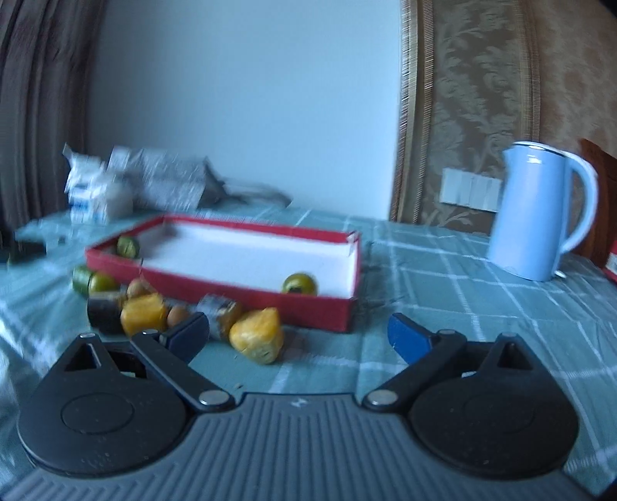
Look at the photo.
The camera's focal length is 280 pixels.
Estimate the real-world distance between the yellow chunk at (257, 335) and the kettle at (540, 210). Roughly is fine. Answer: 48 centimetres
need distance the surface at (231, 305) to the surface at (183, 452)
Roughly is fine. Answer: 18 centimetres
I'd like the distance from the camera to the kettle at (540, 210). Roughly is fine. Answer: 35 centimetres
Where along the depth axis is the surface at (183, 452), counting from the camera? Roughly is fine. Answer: 4 centimetres
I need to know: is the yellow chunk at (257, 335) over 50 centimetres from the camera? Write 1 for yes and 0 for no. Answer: 0
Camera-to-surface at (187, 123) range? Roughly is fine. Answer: 86 centimetres
